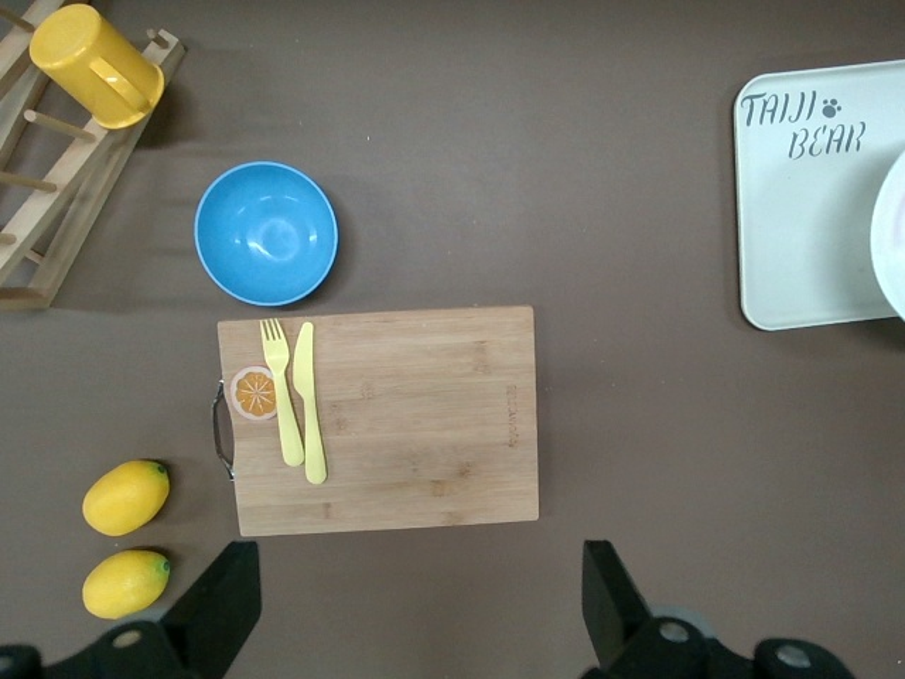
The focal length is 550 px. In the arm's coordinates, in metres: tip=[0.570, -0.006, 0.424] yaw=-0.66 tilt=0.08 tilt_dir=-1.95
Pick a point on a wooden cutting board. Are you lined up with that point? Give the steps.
Wooden cutting board: at (426, 392)
Where the gripper would land: (438, 341)
Gap right in the picture ≈ -0.015 m
Gap up in the picture ≈ -0.054 m
Picture right, in the arm's axes = (cos(yaw), sin(yaw)) = (cos(-0.66), sin(-0.66)) = (0.790, -0.613)
Picture up, in the arm's axes = (-sin(yaw), cos(yaw)) = (0.613, 0.790)
Move = gap right × picture right + gap up × picture up = -0.015 × (0.790, -0.613) + (-0.054) × (0.613, 0.790) = (-0.045, -0.033) m
Target = tip + move = (0.570, -0.006) + (-0.045, -0.033) = (0.525, -0.039) m
Length of the move = √((-0.045)² + (-0.033)²) = 0.056 m
Lined up (within 0.02 m)? 0.056 ≥ 0.02, so no
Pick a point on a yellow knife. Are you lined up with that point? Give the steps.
Yellow knife: at (303, 361)
Where the gripper would land: (438, 341)
Gap right in the picture ≈ -0.142 m
Gap up in the picture ≈ -0.018 m
Picture right, in the arm's axes = (cos(yaw), sin(yaw)) = (cos(-0.66), sin(-0.66)) = (0.790, -0.613)
Picture up, in the arm's axes = (-sin(yaw), cos(yaw)) = (0.613, 0.790)
Move = gap right × picture right + gap up × picture up = -0.142 × (0.790, -0.613) + (-0.018) × (0.613, 0.790) = (-0.123, 0.073) m
Target = tip + move = (0.570, -0.006) + (-0.123, 0.073) = (0.447, 0.067) m
Length of the move = √((-0.123)² + 0.073²) = 0.143 m
Lined up (within 0.02 m)? 0.143 ≥ 0.02, so no
